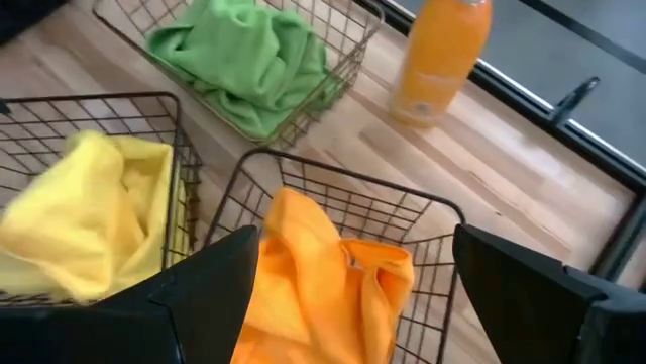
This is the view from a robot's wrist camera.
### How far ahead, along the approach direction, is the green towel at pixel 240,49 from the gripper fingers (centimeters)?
30.5

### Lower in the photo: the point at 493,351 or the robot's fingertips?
the point at 493,351

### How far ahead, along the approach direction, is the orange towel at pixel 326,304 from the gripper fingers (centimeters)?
16.1

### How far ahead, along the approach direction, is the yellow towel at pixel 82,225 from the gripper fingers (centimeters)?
17.1

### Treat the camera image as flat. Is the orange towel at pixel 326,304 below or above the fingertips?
below

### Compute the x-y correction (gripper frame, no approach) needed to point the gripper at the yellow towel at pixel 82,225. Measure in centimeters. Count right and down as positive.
(-23.9, 8.7)

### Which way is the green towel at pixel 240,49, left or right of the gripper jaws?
left

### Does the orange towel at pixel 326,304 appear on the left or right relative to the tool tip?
left

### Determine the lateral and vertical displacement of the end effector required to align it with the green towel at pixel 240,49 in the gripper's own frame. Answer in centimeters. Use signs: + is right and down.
(-11.1, -6.8)

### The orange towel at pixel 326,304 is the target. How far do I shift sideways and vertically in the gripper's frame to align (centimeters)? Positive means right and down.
(-1.2, 16.7)

